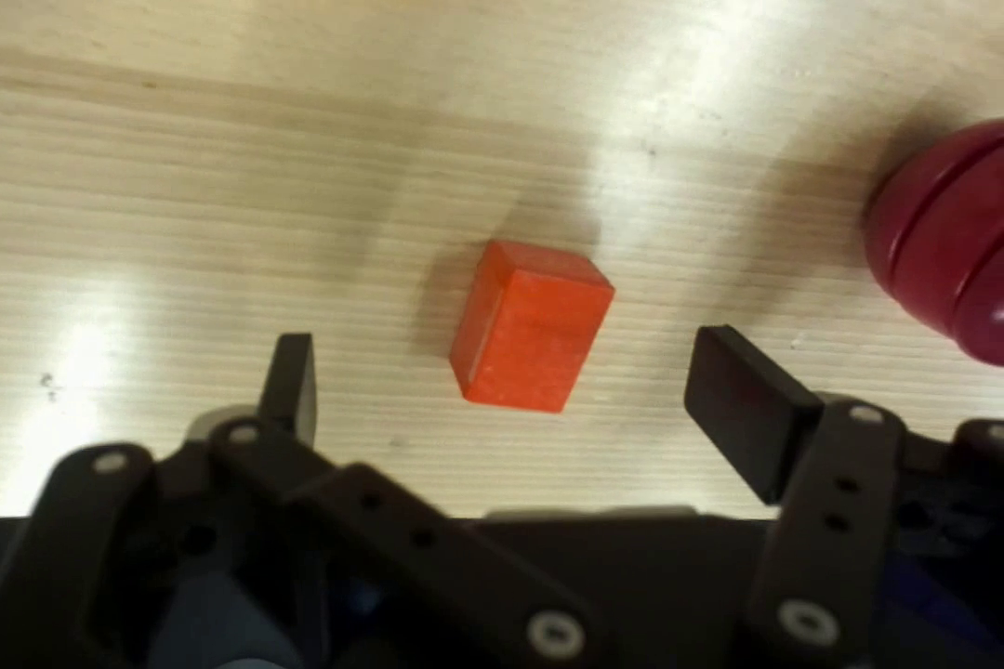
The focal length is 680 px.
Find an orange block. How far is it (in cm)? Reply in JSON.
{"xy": [539, 335], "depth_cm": 18.0}
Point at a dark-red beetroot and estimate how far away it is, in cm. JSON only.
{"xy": [953, 245], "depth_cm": 16.6}
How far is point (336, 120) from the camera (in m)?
0.169
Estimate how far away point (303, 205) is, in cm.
17.8
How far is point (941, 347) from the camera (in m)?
0.220
